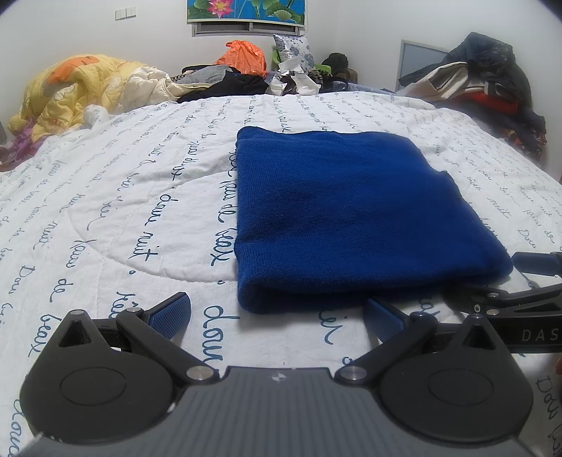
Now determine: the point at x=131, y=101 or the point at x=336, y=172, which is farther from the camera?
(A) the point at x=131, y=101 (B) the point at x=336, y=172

(A) the point at x=131, y=101

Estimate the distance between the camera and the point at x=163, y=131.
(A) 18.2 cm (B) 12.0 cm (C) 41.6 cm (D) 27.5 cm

(C) 41.6 cm

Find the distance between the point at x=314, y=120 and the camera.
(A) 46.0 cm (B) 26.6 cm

(A) 46.0 cm

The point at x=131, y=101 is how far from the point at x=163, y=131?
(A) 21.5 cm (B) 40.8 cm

(B) 40.8 cm

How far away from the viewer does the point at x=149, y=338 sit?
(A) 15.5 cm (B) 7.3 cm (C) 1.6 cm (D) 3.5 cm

(B) 7.3 cm

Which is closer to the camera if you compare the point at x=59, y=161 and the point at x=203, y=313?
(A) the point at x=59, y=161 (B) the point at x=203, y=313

(B) the point at x=203, y=313

